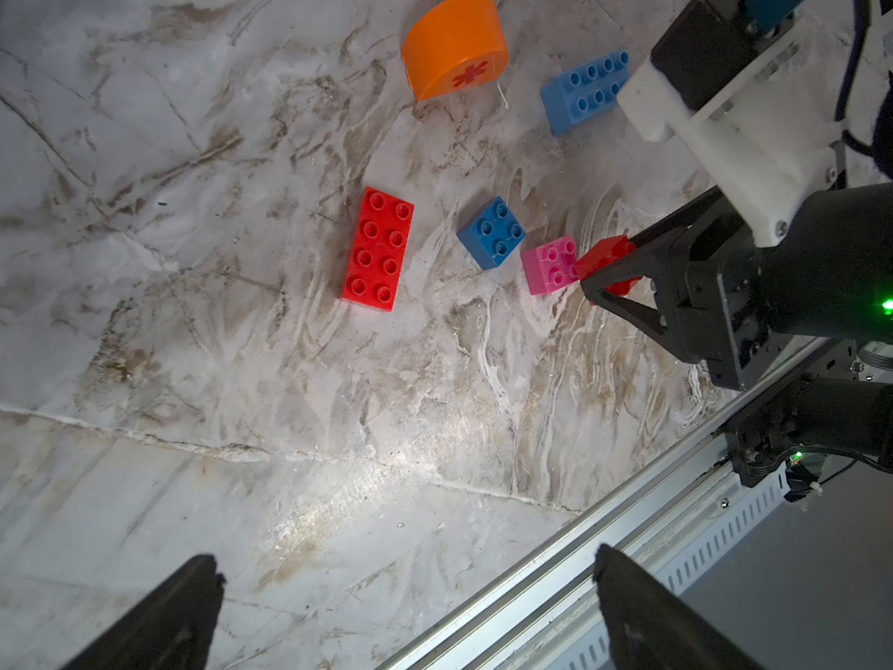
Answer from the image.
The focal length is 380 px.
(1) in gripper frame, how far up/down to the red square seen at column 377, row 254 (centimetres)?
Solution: up by 3.4
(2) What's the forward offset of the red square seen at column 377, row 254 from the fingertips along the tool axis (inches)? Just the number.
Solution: 6.6
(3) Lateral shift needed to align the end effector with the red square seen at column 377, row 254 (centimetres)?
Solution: left by 1.8
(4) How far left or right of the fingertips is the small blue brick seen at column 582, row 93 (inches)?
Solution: right by 4.9
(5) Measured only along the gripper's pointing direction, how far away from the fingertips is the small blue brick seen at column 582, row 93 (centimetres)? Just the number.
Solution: 25.8
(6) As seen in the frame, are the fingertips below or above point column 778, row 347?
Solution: below
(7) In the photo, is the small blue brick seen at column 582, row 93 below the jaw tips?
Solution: no
